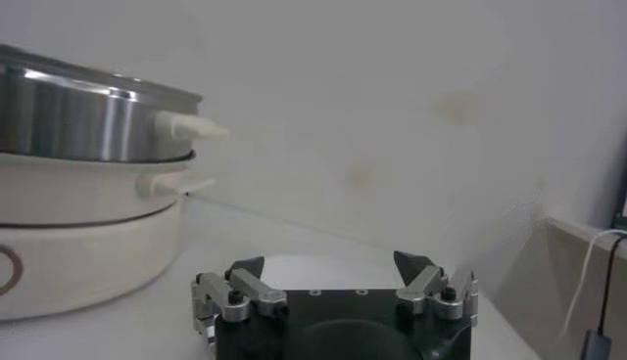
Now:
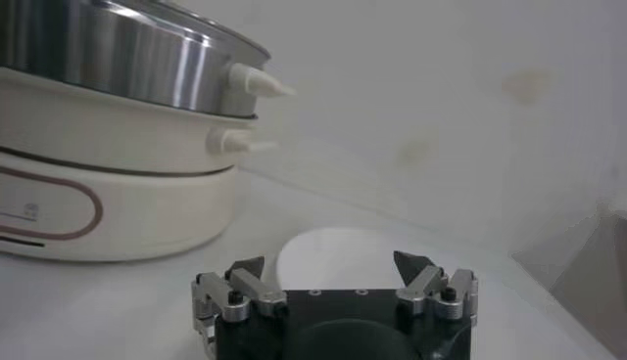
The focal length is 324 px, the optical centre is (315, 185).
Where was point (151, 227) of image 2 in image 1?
[83, 277]
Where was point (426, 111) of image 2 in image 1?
[370, 136]
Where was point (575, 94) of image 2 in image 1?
[501, 117]
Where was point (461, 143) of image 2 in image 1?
[405, 165]
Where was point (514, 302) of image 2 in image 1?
hidden
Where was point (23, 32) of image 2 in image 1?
out of view
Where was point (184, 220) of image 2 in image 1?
[120, 266]
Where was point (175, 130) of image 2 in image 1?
[104, 182]
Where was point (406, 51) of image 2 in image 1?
[348, 81]
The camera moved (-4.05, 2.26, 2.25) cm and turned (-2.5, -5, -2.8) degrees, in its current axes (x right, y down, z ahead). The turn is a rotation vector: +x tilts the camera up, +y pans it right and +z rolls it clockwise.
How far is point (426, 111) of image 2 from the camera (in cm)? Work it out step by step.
In image 1: (370, 136)
Lens distortion: small
Without the rotation = (370, 136) rotated by (2.5, 5, 2.8) degrees = (403, 124)
Disparity in x = 403 - 426 = -23 px
Pixels from centre = 403 - 315 = 88 px
Depth = (focal length × move right - pixels from centre × move ahead) / disparity = (324 × (-4.05) - 88 × 2.25) / (-23) = (-1312.2 - 198) / (-23) = -1510.2 / (-23) = 65.7 cm
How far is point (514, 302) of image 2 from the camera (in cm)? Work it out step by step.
In image 1: hidden, so can't triangulate
Depth ≈ 42.1 cm
